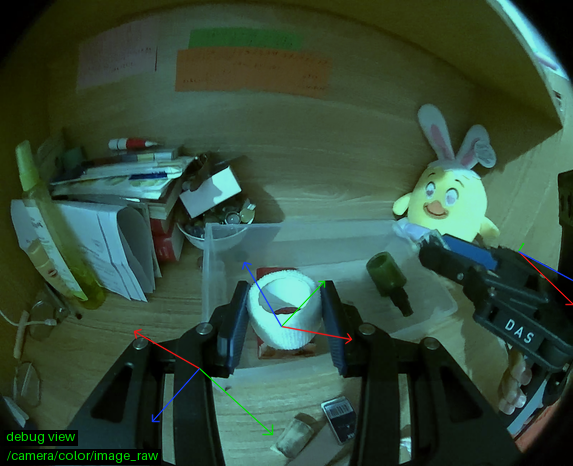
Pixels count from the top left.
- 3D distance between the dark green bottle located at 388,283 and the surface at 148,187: 295 mm
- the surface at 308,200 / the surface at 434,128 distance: 262 mm
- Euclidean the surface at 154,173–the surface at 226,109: 133 mm
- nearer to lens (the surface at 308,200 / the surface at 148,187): the surface at 148,187
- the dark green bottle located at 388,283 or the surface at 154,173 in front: the surface at 154,173
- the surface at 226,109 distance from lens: 254 mm
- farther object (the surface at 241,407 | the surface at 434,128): the surface at 434,128
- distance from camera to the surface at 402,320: 246 mm
